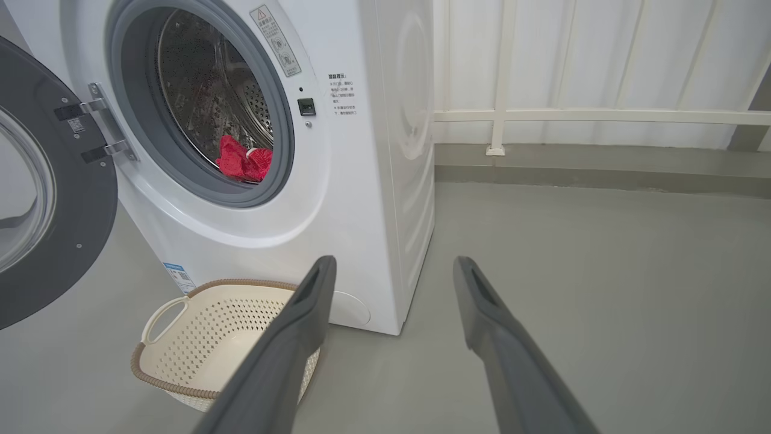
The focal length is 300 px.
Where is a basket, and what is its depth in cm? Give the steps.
Pixel: (185, 362)
Endpoints: (160, 388), (241, 279)
Apparent span = √((241 - 160)² + (388 - 279)²) = 136 px
Real span ≈ 22.9 cm
Distance from the camera = focal length × real span / apparent span = 300 × 22.9 / 136 = 50.5 cm
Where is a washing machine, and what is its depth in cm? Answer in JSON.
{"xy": [298, 76], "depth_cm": 36.3}
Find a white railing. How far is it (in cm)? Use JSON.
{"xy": [561, 113], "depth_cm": 99.3}
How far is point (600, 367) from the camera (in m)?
0.485
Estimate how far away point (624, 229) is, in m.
0.781
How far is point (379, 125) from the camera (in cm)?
36.7
